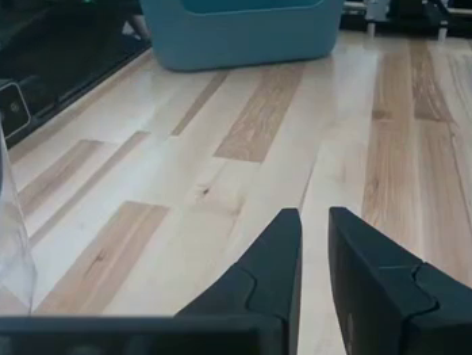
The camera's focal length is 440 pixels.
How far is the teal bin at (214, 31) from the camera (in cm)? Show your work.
Actual size ~ 24.5 cm
Edges: (144, 12), (343, 3)
Apparent size = sqrt((343 - 144)**2 + (12 - 3)**2) = 199 px
Distance from the camera = focal length * actual size / apparent size = 440 * 24.5 / 199 = 54.2 cm
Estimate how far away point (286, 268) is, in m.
0.07
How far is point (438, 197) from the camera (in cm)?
34.4
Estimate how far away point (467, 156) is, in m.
0.39
